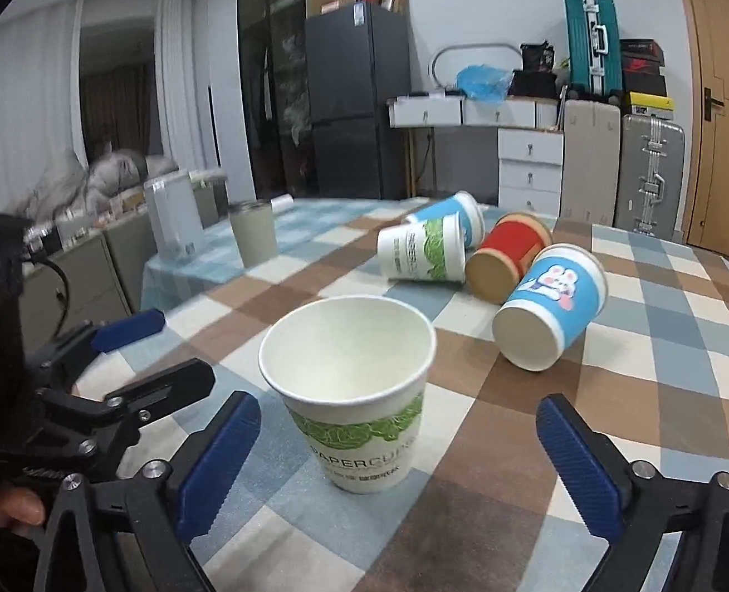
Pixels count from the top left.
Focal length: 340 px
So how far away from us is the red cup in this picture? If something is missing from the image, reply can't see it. 293 mm
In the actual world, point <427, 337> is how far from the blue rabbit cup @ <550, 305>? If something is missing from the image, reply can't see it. 120 mm
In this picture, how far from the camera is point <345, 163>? 2205 mm
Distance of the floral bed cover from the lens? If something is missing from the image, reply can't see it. can't see it
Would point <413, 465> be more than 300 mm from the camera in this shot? No
